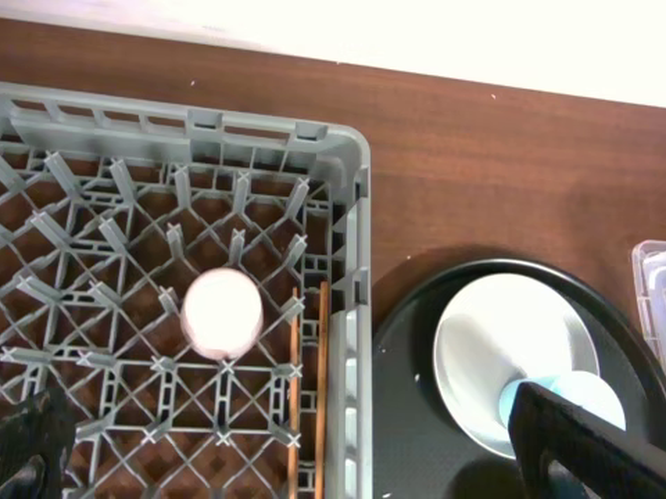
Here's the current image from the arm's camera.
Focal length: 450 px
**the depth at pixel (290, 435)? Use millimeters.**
398

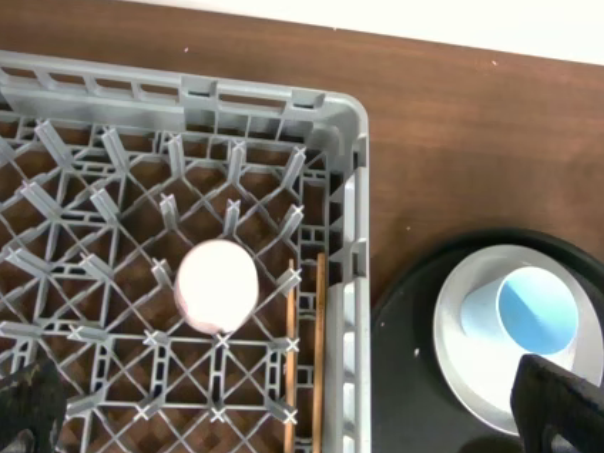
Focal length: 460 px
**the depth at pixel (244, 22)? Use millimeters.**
538

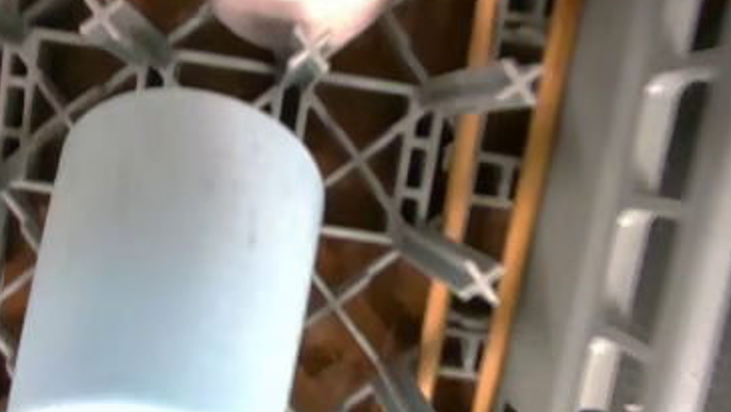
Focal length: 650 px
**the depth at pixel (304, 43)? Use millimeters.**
160

